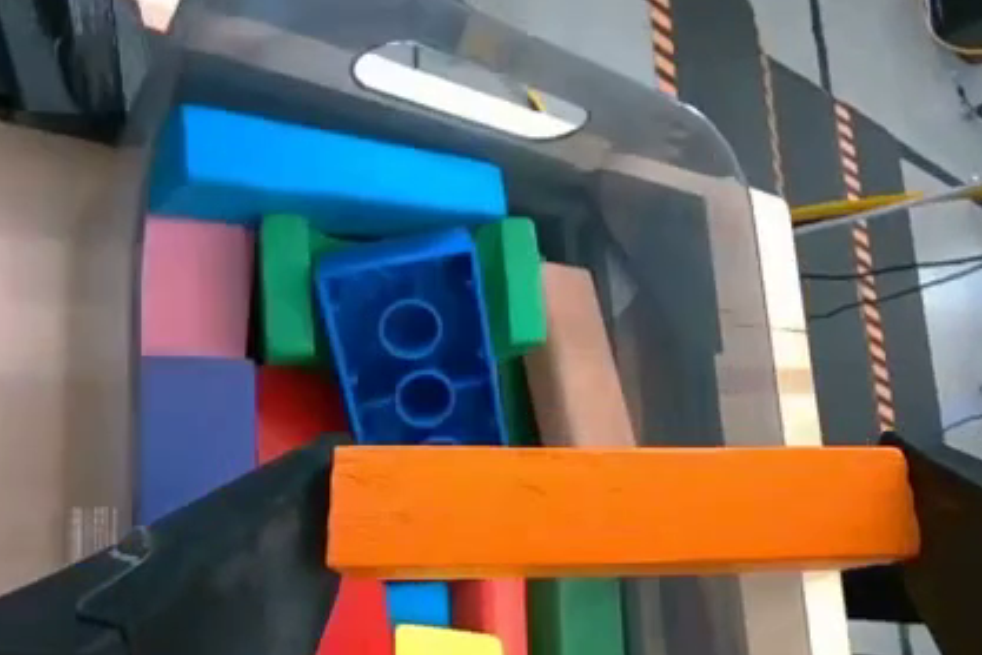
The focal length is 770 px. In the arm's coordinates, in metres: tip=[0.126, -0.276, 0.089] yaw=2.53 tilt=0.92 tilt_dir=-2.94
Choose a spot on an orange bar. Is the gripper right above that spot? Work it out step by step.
Orange bar: pixel (620, 510)
Going straight down, the gripper lands at: (635, 472)
Gap right in the picture ≈ -0.015 m
Gap up in the picture ≈ -0.006 m
Picture right, in the arm's axes = (cos(yaw), sin(yaw)) = (cos(2.53), sin(2.53)) = (-0.819, 0.574)
Picture up, in the arm's axes = (-sin(yaw), cos(yaw)) = (-0.574, -0.819)
Move = gap right × picture right + gap up × picture up = -0.015 × (-0.819, 0.574) + (-0.006) × (-0.574, -0.819) = (0.016, -0.004) m
Goal = tip + move = (0.126, -0.276) + (0.016, -0.004) = (0.142, -0.280) m
Length of the move = √(0.016² + (-0.004)²) = 0.016 m
Lined up (within 0.02 m)? 0.016 < 0.02, so yes
